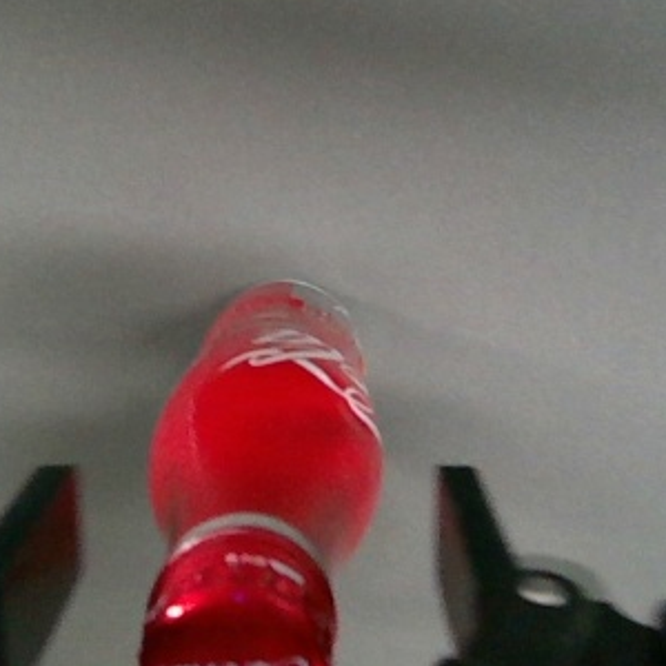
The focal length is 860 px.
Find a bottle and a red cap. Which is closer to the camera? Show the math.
Bottle: pixel (267, 445), depth ≈ 15.1 cm
Red cap: pixel (240, 622), depth ≈ 10.8 cm
Compare the depths: 10.8 < 15.1
Closer to the camera: red cap
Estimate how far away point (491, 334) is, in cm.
28.9
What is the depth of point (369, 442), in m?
0.167
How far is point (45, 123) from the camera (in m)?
0.285
